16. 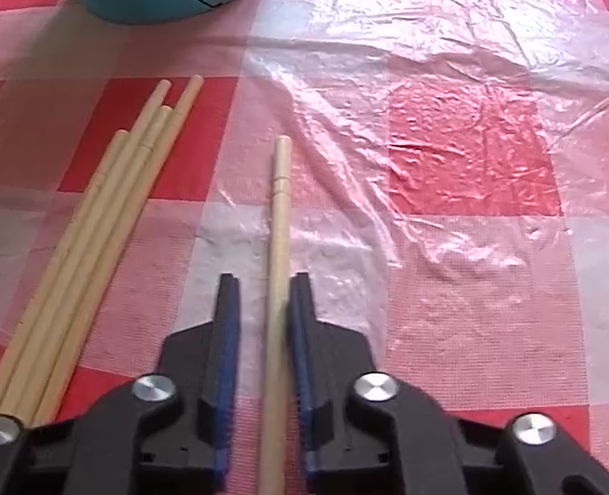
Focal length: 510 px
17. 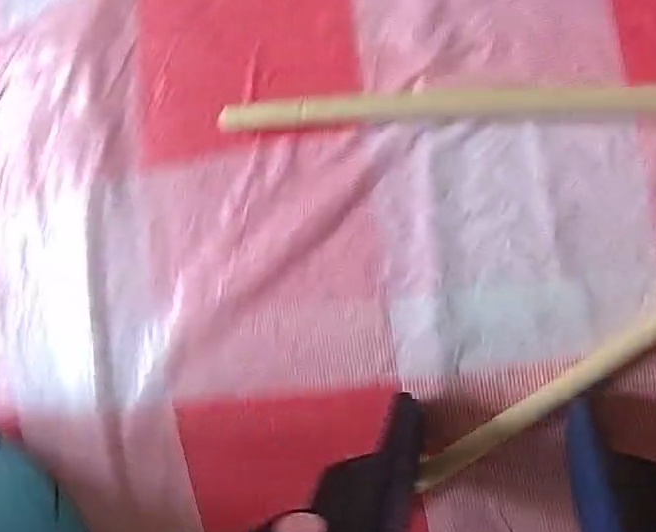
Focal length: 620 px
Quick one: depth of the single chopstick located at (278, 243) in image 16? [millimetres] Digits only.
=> 147
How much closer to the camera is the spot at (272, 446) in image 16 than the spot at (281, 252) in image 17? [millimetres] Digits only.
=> 23
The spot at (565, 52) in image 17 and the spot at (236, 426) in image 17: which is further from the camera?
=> spot at (236, 426) in image 17
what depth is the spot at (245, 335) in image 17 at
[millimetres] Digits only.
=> 145
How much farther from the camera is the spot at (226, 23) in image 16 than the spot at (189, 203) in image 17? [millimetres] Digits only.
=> 53
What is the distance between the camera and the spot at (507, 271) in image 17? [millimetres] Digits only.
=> 127
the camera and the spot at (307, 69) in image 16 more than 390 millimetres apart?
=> No
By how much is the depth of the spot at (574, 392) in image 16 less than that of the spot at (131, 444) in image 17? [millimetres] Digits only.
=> 39
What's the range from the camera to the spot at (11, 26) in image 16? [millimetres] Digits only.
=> 215
